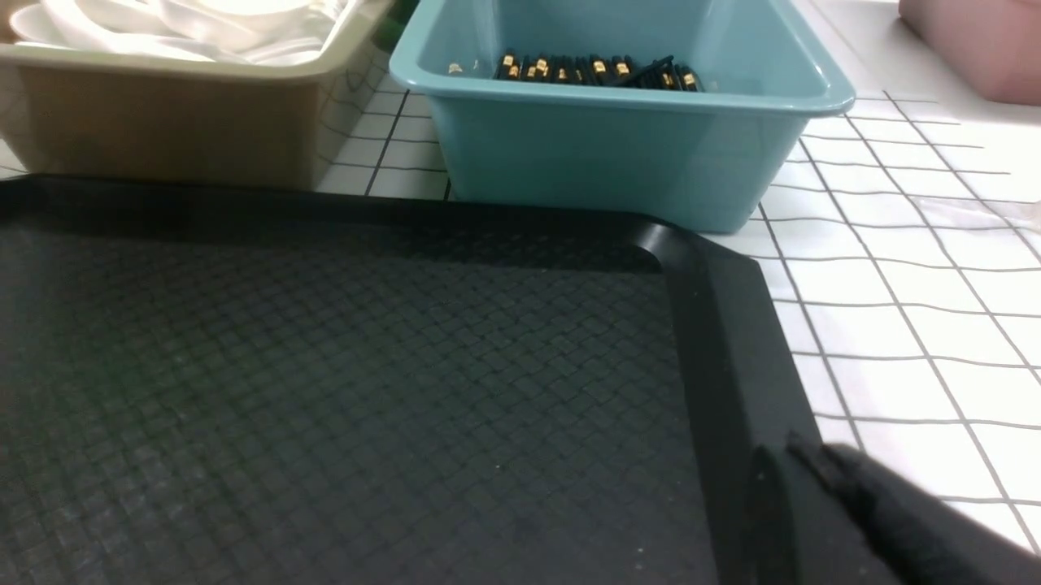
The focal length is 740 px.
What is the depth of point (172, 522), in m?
0.263
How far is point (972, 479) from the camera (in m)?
0.303
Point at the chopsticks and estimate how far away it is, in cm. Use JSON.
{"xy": [594, 68], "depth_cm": 62.5}
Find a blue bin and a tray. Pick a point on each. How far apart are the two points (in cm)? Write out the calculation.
Blue bin: at (602, 153), depth ≈ 40.1 cm
Tray: at (724, 324), depth ≈ 33.4 cm
Gap across the image ≈ 10.4 cm
Depth gap = 40.1 - 33.4 = 6.7 cm
Straight-line distance = sqrt(gap across the image^2 + depth gap^2) = sqrt(10.4^2 + 6.7^2) = 12.4 cm
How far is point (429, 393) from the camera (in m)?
0.322
